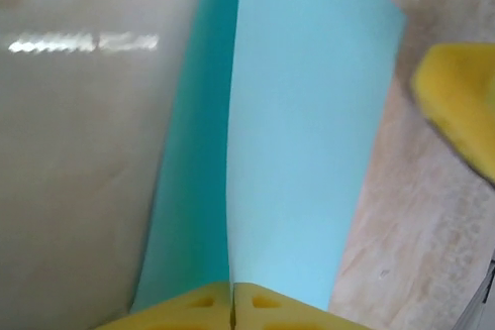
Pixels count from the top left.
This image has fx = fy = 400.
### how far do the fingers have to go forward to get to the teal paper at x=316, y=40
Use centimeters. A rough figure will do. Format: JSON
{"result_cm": 5}

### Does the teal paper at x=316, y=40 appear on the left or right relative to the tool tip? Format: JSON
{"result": "right"}

